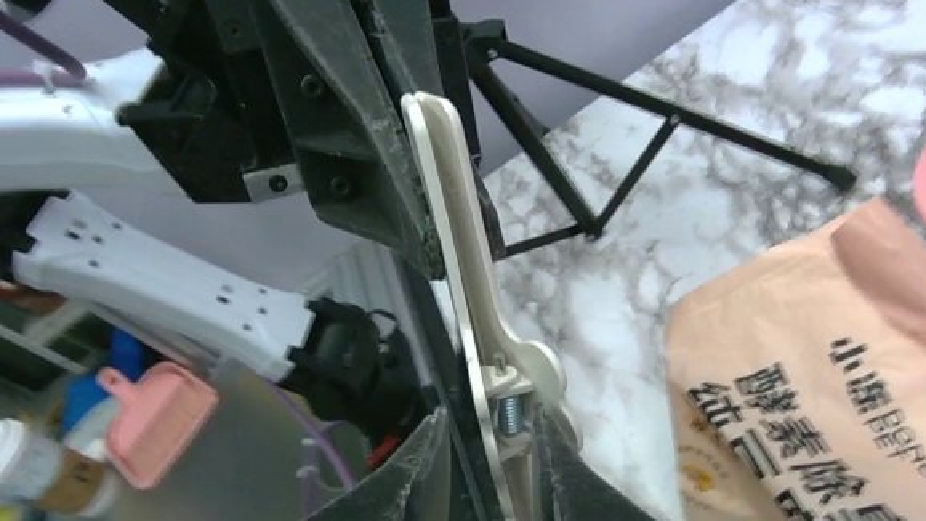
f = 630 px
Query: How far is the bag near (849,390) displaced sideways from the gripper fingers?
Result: 14.9 cm right
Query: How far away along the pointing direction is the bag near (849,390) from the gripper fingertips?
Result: approximately 7.6 cm
